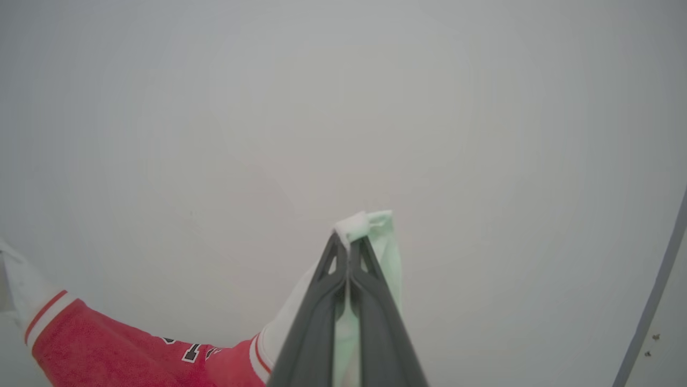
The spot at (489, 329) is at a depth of 0.430 metres.
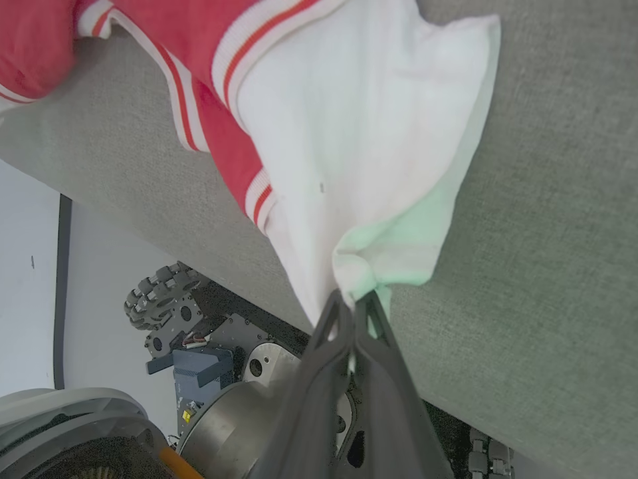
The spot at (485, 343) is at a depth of 0.136 metres.
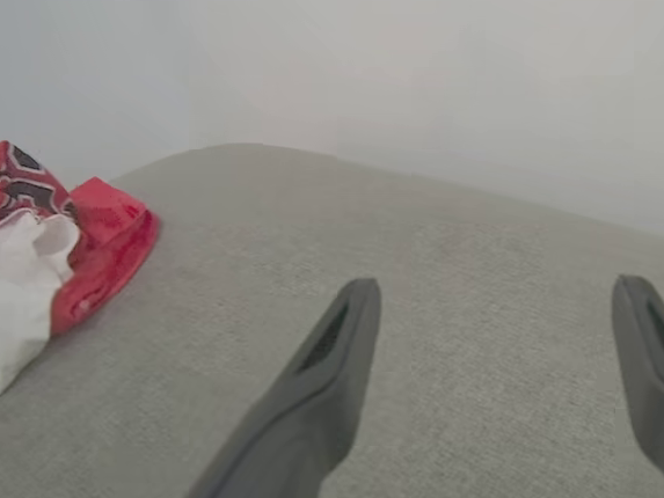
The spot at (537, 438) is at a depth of 0.242 metres.
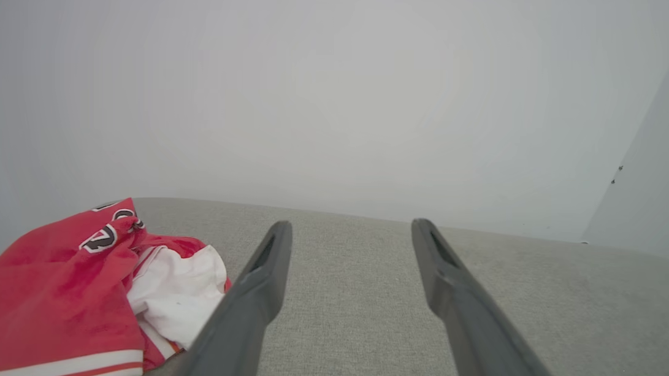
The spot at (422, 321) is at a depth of 0.290 metres.
